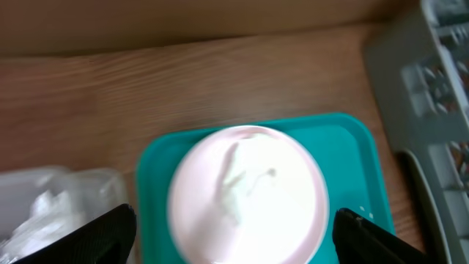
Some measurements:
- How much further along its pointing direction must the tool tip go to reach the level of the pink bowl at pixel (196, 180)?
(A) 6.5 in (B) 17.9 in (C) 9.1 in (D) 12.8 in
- (A)
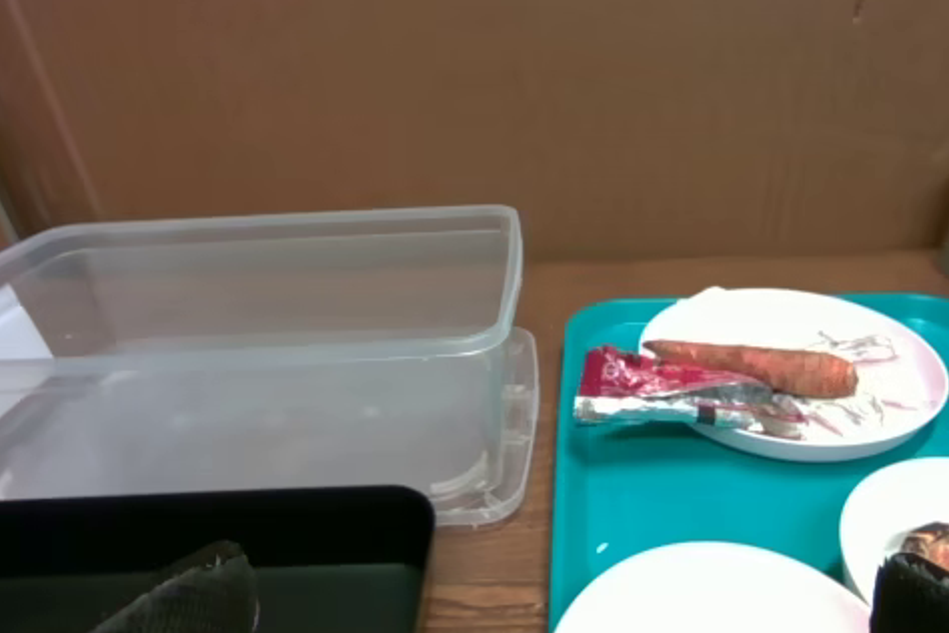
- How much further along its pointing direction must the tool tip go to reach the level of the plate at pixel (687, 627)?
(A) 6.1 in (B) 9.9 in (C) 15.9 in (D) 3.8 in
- (D)
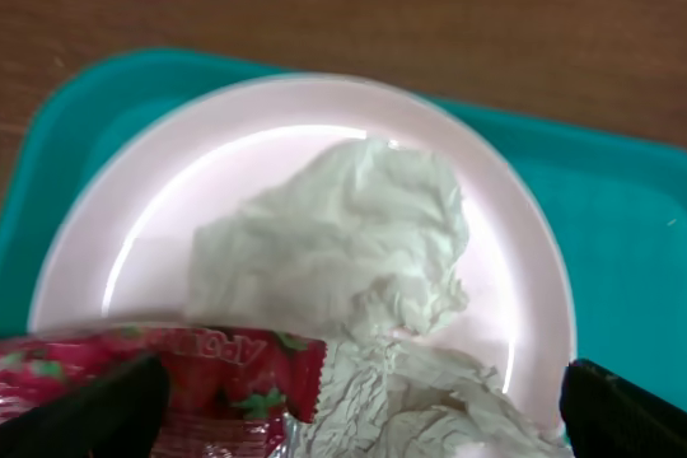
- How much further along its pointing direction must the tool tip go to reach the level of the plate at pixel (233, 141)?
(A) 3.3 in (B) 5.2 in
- (A)
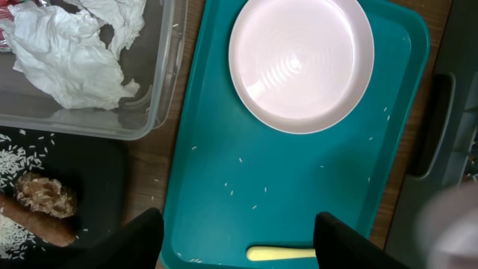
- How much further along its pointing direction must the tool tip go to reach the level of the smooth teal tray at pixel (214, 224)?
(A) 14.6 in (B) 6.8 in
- (B)
